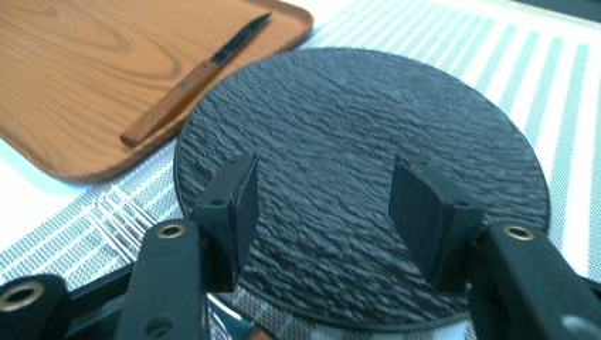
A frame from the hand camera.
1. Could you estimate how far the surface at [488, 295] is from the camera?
around 6.6 centimeters
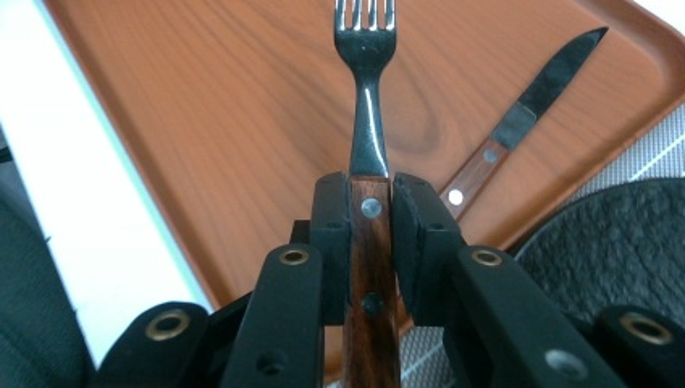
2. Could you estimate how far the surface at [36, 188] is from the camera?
around 16.3 centimeters
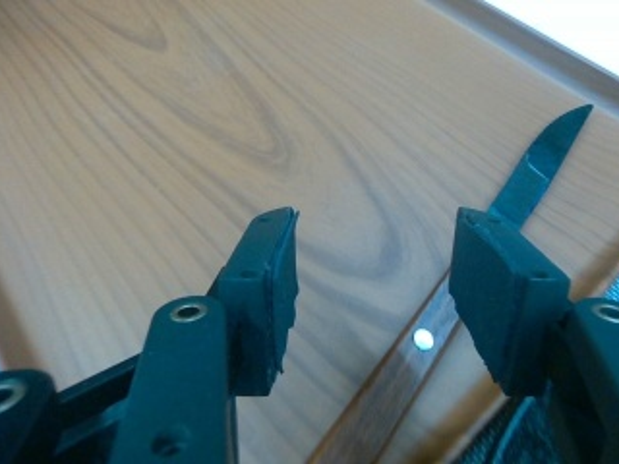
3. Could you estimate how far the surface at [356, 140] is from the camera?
around 18.8 centimeters
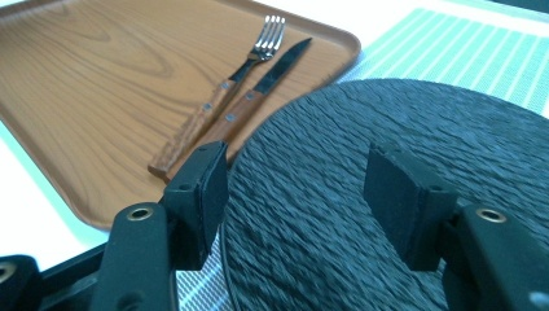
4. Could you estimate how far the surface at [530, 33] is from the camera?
around 29.0 centimeters
